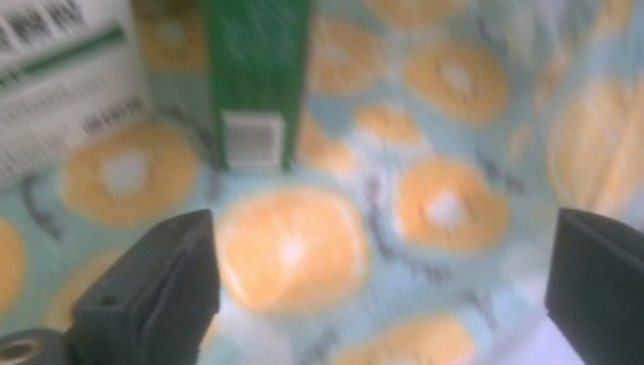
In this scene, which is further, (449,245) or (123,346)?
(449,245)

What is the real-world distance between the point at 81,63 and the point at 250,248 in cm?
7.9

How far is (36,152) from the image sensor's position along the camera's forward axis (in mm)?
164

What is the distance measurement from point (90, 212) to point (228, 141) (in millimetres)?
51

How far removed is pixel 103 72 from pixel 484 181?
0.479 ft

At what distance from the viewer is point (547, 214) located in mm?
191

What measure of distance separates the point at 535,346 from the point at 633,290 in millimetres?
101

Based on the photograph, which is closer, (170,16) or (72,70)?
(72,70)

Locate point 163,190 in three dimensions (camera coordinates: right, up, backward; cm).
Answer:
(-5.5, -0.3, -17.1)

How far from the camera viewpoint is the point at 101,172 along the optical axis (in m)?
0.170

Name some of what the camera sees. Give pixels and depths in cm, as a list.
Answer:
- white box [32, 76]: 14.7 cm
- fruit-print bag [444, 210]: 18.5 cm
- green carton [257, 52]: 14.4 cm

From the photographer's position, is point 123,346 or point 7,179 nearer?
point 123,346

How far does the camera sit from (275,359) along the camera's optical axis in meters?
0.146

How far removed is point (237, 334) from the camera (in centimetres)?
14.8

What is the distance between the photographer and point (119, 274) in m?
0.073

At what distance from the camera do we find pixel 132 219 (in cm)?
16.3

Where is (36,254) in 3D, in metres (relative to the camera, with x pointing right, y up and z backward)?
(-0.089, -0.023, -0.152)

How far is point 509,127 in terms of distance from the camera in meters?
0.212
